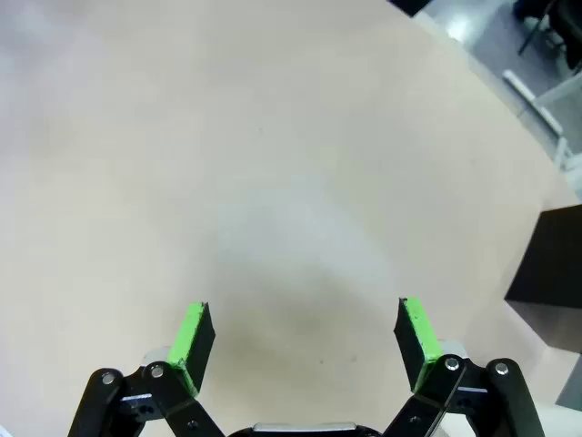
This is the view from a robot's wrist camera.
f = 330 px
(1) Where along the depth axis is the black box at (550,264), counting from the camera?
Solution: 23.9 centimeters
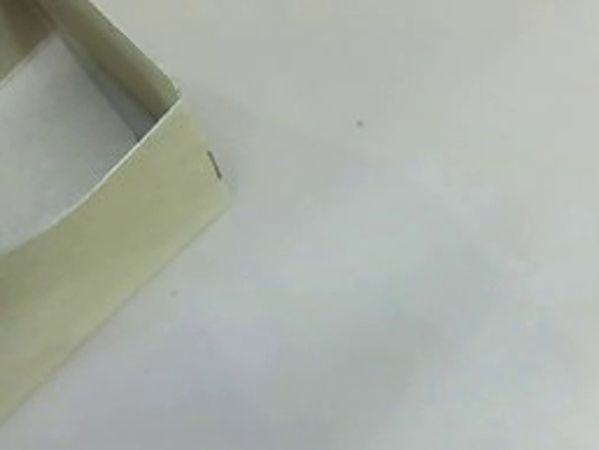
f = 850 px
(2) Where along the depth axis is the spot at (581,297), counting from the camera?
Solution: 23.9 centimeters
